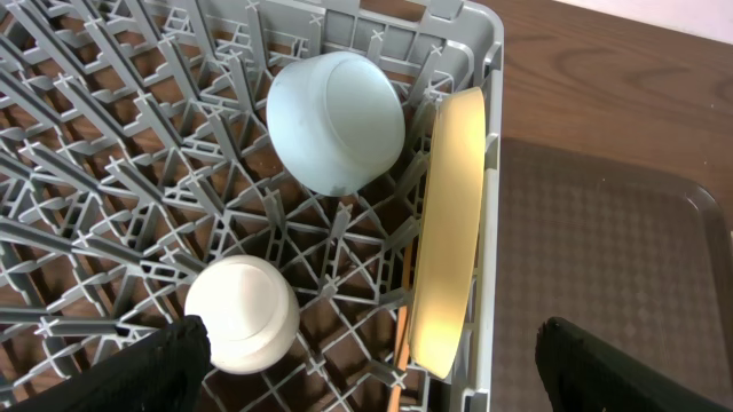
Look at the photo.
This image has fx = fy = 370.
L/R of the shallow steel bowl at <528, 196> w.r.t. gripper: Can't see any shallow steel bowl.
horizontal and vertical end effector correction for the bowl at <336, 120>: 2 centimetres left, then 1 centimetre up.
